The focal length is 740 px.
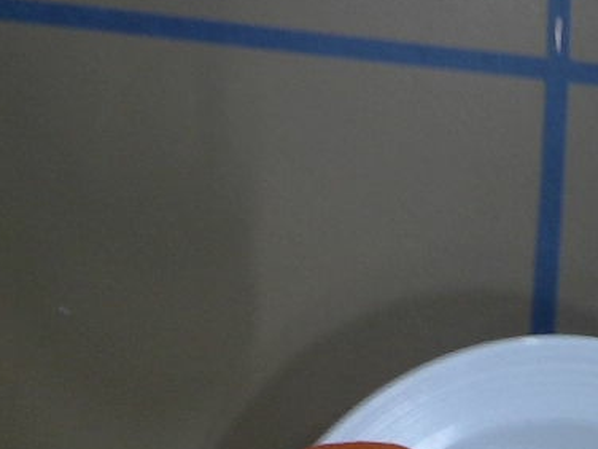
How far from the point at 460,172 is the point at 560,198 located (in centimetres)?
4.2

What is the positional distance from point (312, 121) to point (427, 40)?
0.058 m

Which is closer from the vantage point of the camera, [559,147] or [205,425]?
[205,425]

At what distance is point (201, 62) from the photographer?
286 millimetres

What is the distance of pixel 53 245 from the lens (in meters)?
0.274

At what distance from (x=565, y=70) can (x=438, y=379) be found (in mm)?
141

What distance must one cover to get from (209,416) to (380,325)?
0.233 feet

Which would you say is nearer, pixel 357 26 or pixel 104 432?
pixel 104 432

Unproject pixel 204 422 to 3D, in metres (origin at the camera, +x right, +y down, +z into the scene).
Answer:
(-0.034, 0.071, 0.272)

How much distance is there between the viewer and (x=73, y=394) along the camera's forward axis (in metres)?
0.269

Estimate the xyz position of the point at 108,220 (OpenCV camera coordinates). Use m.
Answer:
(-0.071, -0.002, 0.276)

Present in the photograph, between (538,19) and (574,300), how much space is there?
115 mm

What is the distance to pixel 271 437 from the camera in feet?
0.896

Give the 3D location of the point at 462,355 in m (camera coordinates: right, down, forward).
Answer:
(0.053, 0.043, 0.244)

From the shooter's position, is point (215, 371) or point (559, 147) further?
point (559, 147)

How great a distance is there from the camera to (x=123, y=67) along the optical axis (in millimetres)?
283

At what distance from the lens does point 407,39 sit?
0.966ft

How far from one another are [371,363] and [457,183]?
77mm

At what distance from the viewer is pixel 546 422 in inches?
9.83

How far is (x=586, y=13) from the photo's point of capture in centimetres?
30.3

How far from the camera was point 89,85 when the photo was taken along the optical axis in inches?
11.06
